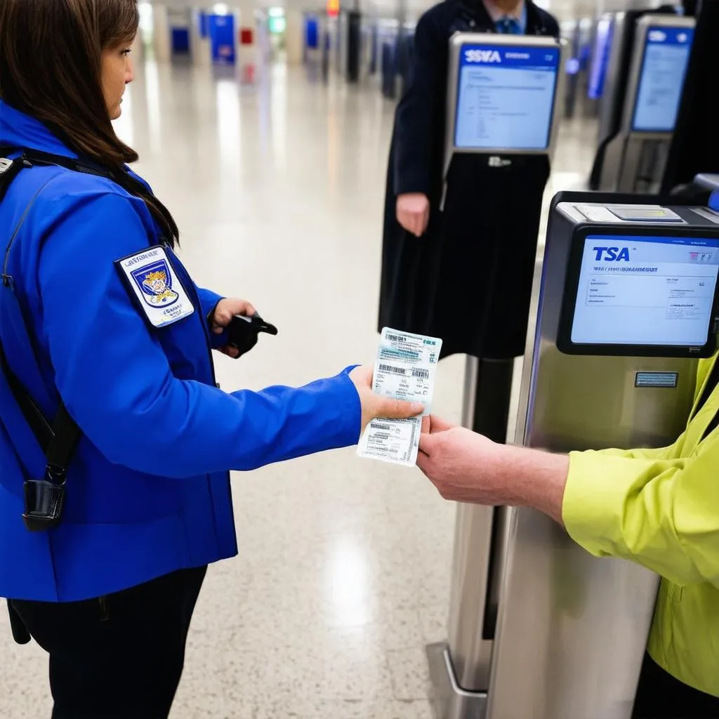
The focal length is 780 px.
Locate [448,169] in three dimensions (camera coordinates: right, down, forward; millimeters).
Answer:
(247, -529, 2168)

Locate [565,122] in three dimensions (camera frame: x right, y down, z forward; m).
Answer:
(3.42, -3.93, 12.91)

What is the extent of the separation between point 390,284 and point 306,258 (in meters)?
2.74

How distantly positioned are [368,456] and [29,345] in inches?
17.9

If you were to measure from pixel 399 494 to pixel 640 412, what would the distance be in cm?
169

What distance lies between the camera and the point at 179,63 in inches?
831

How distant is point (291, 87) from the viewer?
1609 centimetres

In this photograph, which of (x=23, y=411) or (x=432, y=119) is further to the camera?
(x=432, y=119)

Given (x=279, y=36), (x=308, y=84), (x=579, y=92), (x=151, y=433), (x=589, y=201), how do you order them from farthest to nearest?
(x=279, y=36) > (x=308, y=84) > (x=579, y=92) > (x=589, y=201) > (x=151, y=433)

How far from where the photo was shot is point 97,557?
1.08m

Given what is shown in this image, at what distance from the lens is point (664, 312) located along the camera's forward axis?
102 cm

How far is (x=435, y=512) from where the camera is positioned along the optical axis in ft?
8.74

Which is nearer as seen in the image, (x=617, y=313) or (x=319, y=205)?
(x=617, y=313)

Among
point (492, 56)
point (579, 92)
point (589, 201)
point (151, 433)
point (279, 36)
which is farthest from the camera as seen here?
point (279, 36)

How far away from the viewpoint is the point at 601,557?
1158 millimetres

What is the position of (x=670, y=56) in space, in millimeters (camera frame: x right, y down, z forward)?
(1611, -1571, 4035)

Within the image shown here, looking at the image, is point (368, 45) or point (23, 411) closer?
point (23, 411)

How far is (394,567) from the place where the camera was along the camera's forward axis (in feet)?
7.81

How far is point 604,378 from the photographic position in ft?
3.60

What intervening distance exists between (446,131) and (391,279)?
49 centimetres

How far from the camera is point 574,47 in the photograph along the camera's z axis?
15.1 meters

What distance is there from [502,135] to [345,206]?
14.6ft

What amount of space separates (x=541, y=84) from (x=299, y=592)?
1578 mm
